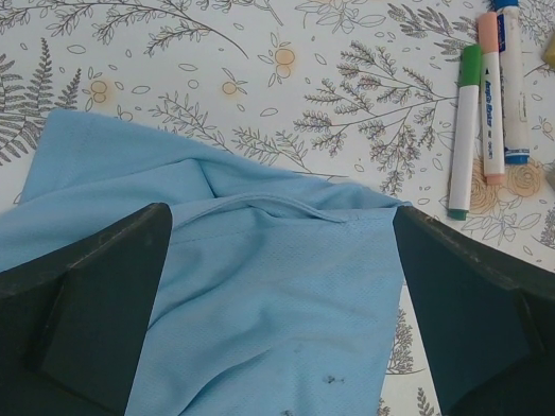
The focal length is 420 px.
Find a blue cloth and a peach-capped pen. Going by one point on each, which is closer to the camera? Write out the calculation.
Blue cloth: at (274, 317), depth ≈ 23.6 cm
Peach-capped pen: at (488, 38), depth ≈ 29.2 cm
Comparison: 23.6 < 29.2
Closer to the camera: blue cloth
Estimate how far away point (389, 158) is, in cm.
27.8
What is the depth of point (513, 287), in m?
0.08
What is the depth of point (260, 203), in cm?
23.2
